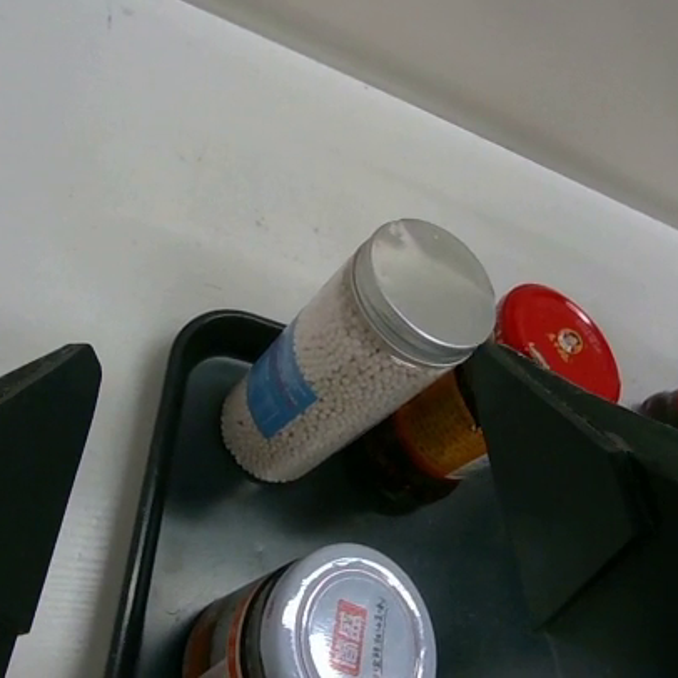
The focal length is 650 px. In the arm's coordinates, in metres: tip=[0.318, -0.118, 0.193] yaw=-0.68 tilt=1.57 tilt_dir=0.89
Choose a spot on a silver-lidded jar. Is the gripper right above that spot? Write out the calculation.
Silver-lidded jar: at (339, 622)
Where the gripper would land: (89, 567)
Error right in the image ≈ 0.065 m
Error up in the image ≈ -0.032 m
Image right, in the arm's axes = (cos(yaw), sin(yaw)) = (cos(-0.68), sin(-0.68)) = (0.778, -0.629)
Image up, in the arm's axes = (-sin(yaw), cos(yaw)) = (0.629, 0.778)
Move = error right × image right + error up × image up = 0.065 × (0.778, -0.629) + (-0.032) × (0.629, 0.778) = (0.030, -0.066) m
Goal = tip + move = (0.318, -0.118) + (0.030, -0.066) = (0.348, -0.184) m
Length of the move = √(0.030² + (-0.066)²) = 0.072 m
Lined up (within 0.02 m)? 0.072 ≥ 0.02, so no
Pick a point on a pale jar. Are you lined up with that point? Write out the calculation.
Pale jar: at (349, 353)
Where the gripper would land: (89, 567)
Error right in the image ≈ 0.058 m
Error up in the image ≈ 0.055 m
Image right, in the arm's axes = (cos(yaw), sin(yaw)) = (cos(-0.68), sin(-0.68)) = (0.778, -0.629)
Image up, in the arm's axes = (-sin(yaw), cos(yaw)) = (0.629, 0.778)
Move = error right × image right + error up × image up = 0.058 × (0.778, -0.629) + 0.055 × (0.629, 0.778) = (0.080, 0.006) m
Goal = tip + move = (0.318, -0.118) + (0.080, 0.006) = (0.398, -0.112) m
Length of the move = √(0.080² + 0.006²) = 0.080 m
Lined up (within 0.02 m)? 0.080 ≥ 0.02, so no
